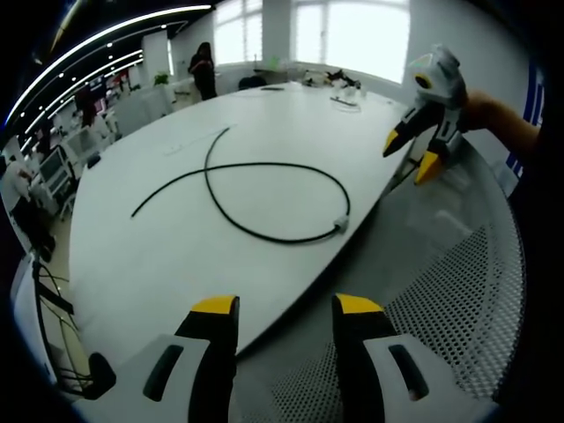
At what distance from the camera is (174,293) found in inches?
9.22

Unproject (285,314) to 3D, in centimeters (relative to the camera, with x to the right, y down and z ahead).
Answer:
(0.1, 14.0, 23.5)

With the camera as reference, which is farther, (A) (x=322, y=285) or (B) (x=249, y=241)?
(B) (x=249, y=241)

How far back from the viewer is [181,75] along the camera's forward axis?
3.090m

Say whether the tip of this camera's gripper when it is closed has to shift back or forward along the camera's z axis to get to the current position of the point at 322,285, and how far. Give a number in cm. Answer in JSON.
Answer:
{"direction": "forward", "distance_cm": 15.3}

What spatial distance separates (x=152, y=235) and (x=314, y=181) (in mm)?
368

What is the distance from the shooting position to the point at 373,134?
63.3cm

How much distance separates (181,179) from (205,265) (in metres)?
0.262

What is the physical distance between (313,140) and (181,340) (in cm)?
58.8

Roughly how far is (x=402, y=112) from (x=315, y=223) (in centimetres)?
131.0

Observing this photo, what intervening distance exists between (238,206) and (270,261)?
133 mm

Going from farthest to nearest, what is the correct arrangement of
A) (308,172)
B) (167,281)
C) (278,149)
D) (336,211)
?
1. (278,149)
2. (308,172)
3. (336,211)
4. (167,281)

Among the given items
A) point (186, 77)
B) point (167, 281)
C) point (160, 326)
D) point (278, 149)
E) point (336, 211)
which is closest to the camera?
point (160, 326)

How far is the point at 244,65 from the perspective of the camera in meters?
2.430

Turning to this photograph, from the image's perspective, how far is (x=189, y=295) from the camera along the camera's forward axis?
0.235m

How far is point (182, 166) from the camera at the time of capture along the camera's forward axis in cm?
45.2

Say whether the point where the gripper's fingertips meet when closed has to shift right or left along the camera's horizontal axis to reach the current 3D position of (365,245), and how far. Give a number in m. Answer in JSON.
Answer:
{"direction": "right", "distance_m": 0.129}

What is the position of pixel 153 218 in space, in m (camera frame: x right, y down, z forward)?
(-0.282, 0.011, 0.329)

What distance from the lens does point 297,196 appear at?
378 mm

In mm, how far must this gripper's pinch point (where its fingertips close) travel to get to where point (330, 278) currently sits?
180

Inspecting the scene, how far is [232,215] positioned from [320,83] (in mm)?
1460

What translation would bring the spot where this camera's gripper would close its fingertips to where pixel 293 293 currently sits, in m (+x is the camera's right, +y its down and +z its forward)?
(0.007, 0.054, 0.132)

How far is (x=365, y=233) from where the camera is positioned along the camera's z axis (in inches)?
12.57

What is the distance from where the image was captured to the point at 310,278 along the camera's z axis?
0.865ft

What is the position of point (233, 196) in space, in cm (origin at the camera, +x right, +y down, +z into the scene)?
(-10.6, -3.5, 37.5)

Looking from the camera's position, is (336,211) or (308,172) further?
(308,172)

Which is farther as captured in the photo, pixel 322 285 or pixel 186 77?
pixel 186 77
